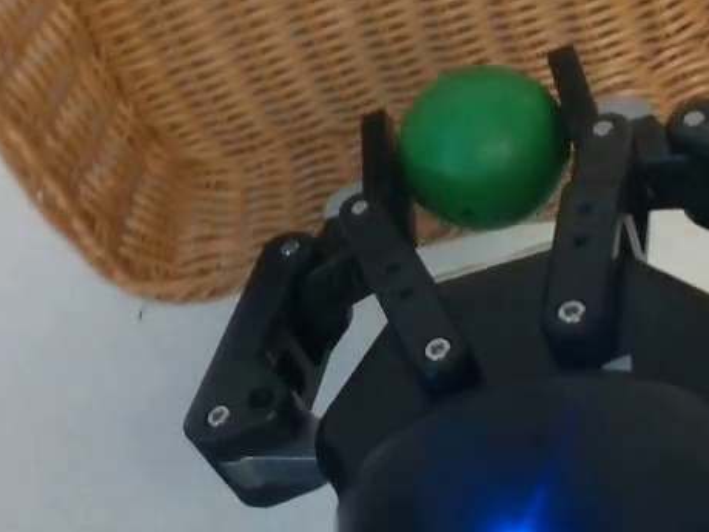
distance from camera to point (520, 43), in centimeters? around 36.1 cm
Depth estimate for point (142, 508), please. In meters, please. around 0.576 m
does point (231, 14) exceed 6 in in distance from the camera yes
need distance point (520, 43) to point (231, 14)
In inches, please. around 4.4 in
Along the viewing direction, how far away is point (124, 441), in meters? around 0.540 m
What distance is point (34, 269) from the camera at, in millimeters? around 464 mm
